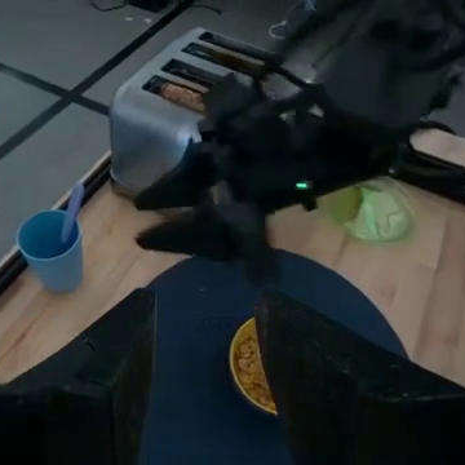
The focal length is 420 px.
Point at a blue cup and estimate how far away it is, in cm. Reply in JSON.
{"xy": [63, 257], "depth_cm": 50.8}
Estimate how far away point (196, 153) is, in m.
0.362
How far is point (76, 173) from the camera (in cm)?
190.2
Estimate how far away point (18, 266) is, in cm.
59.9
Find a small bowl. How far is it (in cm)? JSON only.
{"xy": [233, 348], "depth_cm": 49.0}
